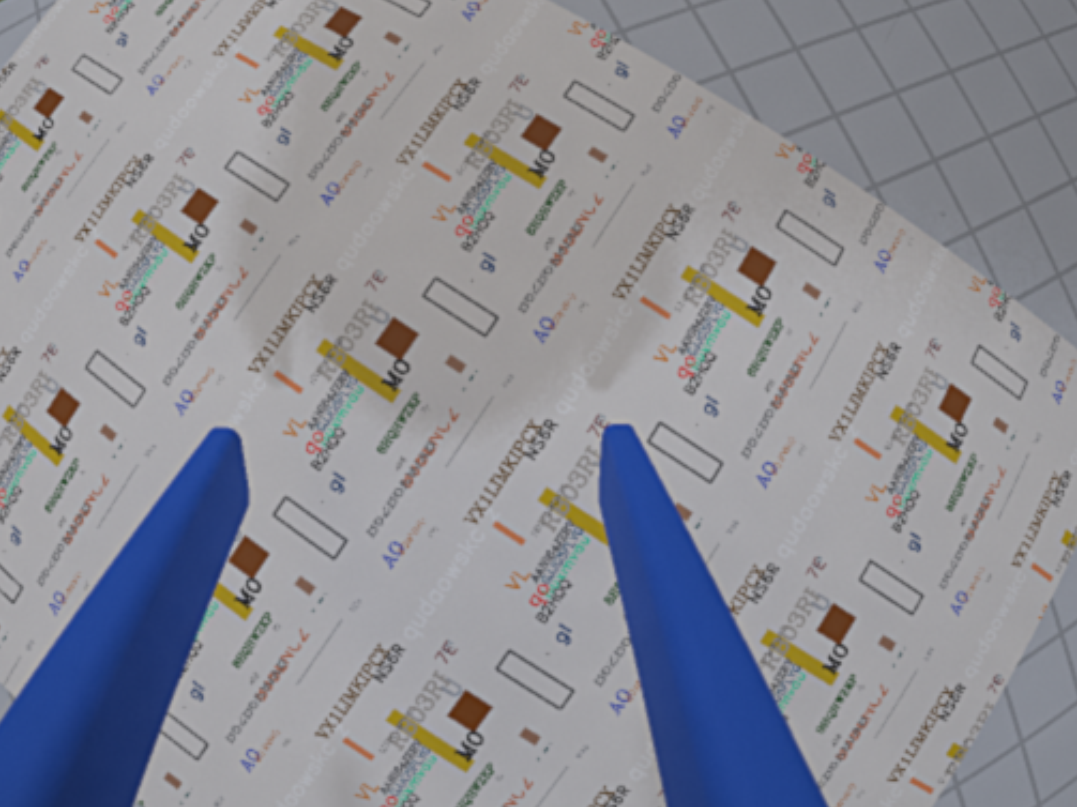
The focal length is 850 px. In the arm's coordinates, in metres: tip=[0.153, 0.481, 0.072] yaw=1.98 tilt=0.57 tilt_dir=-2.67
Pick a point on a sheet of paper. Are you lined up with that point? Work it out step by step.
Sheet of paper: pixel (442, 392)
Spot straight below the gripper: (437, 473)
Offset right in the image ≈ 0.001 m
Offset up in the image ≈ 0.016 m
Image right, in the arm's axes = (cos(yaw), sin(yaw)) = (cos(1.98), sin(1.98)) = (-0.398, 0.917)
Image up, in the arm's axes = (-sin(yaw), cos(yaw)) = (-0.917, -0.398)
Move = offset right × image right + offset up × image up = 0.001 × (-0.398, 0.917) + 0.016 × (-0.917, -0.398) = (-0.015, -0.005) m
Target = tip + move = (0.153, 0.481) + (-0.015, -0.005) = (0.138, 0.476) m
Distance to move = √((-0.015)² + (-0.005)²) = 0.016 m
Lined up (within 0.02 m)? 0.016 < 0.02, so yes
